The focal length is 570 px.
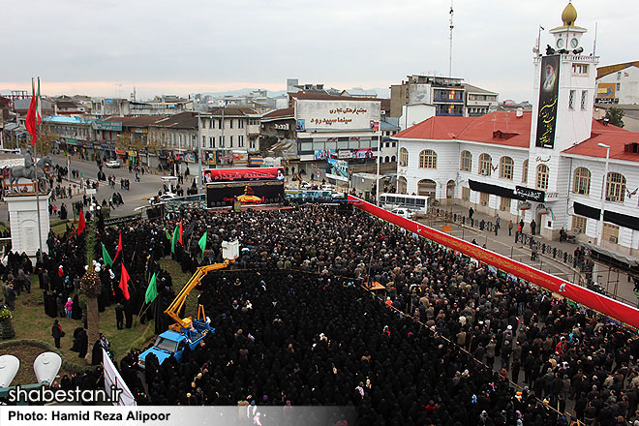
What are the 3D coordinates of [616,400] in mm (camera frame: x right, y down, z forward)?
(6849, 4324, 13078)

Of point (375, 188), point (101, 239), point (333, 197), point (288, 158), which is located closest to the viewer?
point (101, 239)

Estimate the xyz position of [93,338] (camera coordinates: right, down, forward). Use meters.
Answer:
(-6.71, 3.72, 16.83)

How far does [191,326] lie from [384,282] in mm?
8178

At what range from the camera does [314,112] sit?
5872 cm

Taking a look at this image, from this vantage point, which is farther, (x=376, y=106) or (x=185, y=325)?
(x=376, y=106)

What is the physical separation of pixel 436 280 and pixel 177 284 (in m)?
10.7

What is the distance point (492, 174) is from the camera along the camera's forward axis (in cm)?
3916

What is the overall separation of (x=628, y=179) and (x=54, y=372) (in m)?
26.9

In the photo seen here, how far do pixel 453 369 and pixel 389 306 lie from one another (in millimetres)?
5164

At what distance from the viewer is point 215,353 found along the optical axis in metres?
14.8

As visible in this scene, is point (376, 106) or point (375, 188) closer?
point (375, 188)

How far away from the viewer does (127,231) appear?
92.2ft

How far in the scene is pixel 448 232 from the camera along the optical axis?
109 feet

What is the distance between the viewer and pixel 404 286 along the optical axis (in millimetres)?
20641

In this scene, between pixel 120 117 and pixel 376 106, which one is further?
pixel 120 117

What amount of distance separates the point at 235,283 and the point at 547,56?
76.0 feet

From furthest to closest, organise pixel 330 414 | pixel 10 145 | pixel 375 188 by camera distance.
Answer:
pixel 10 145
pixel 375 188
pixel 330 414

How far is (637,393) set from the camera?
1367 cm

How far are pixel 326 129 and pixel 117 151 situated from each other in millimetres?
25634

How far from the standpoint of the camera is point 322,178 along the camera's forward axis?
2160 inches

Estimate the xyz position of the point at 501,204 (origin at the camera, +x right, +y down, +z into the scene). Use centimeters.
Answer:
(1225, -56, 3822)

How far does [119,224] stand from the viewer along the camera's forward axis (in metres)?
33.2
